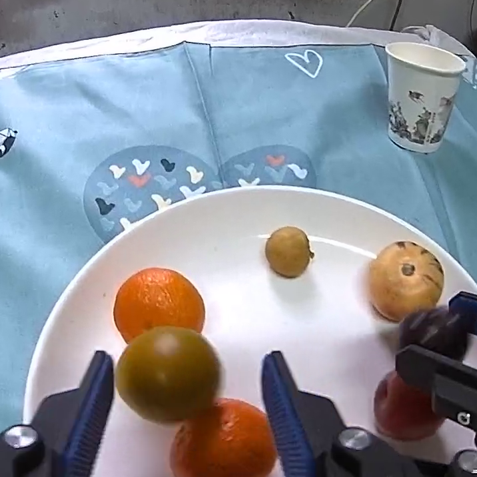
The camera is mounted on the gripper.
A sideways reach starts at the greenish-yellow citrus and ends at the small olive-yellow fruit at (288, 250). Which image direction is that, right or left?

Right.

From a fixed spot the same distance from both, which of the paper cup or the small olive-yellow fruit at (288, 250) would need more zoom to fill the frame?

The small olive-yellow fruit.

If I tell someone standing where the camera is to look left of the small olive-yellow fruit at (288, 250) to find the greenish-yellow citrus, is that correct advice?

Yes.

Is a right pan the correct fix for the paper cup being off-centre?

Yes.

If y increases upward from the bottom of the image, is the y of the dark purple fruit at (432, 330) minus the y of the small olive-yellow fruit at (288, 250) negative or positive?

Negative.

